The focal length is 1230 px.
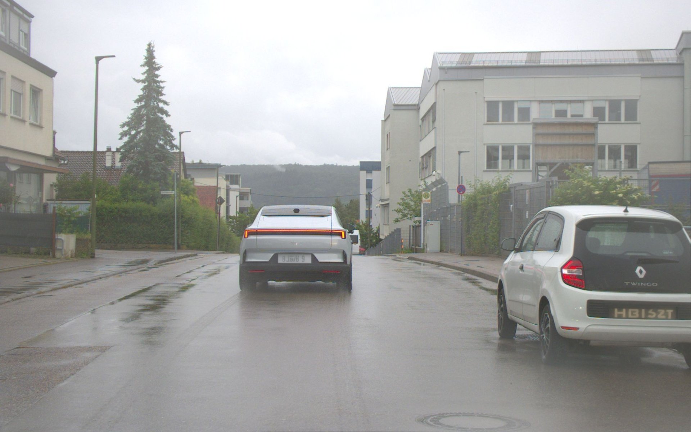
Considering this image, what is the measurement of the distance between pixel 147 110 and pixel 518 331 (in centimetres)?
5556

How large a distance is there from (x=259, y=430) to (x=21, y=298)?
462 inches

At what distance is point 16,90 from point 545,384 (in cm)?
3293

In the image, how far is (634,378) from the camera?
11.4 m

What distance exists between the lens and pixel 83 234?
37.4 m

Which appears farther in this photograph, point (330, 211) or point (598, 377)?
point (330, 211)

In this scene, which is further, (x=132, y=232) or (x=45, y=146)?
(x=132, y=232)

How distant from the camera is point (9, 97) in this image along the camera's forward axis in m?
40.9

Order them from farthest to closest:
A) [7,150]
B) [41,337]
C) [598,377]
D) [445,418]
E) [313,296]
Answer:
[7,150], [313,296], [41,337], [598,377], [445,418]

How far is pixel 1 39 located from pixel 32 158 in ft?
12.9

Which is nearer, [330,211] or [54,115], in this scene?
[330,211]

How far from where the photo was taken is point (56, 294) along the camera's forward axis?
20439 millimetres

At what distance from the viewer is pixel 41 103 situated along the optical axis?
44.4 m

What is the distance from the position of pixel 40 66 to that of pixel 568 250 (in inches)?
1387

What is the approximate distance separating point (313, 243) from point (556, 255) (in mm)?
8541

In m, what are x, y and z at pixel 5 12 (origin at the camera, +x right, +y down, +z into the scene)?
(-11.27, -6.62, 41.20)

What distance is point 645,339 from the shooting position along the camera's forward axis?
1144cm

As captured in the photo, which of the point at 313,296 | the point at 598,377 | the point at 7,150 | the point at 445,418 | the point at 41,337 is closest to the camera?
the point at 445,418

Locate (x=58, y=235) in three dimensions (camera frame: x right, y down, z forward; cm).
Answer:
(-831, 68, 3598)

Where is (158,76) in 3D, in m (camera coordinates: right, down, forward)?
(-10.09, -7.33, 67.18)

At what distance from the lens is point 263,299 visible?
20469mm

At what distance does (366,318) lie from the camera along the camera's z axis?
15.7 meters

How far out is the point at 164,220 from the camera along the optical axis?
63.4 meters
